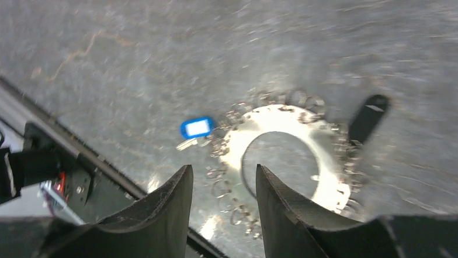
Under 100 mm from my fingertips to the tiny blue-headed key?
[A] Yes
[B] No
B
